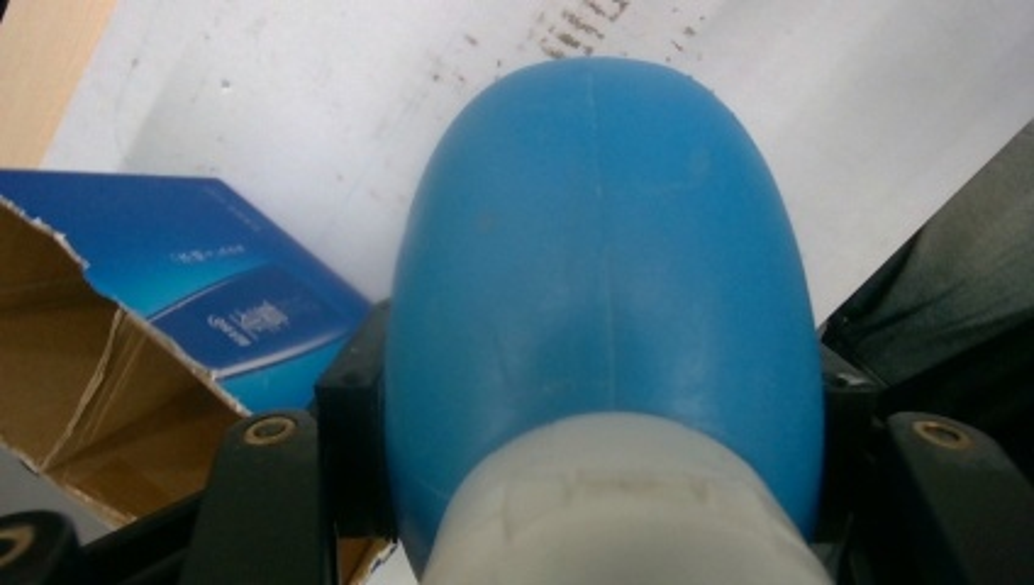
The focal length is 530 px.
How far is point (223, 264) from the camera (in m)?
0.293
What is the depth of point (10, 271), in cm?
28.6
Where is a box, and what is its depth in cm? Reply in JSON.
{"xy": [176, 320], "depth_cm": 23.5}
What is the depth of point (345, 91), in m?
0.350
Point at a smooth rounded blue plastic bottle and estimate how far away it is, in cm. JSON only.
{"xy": [601, 291], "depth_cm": 7.0}
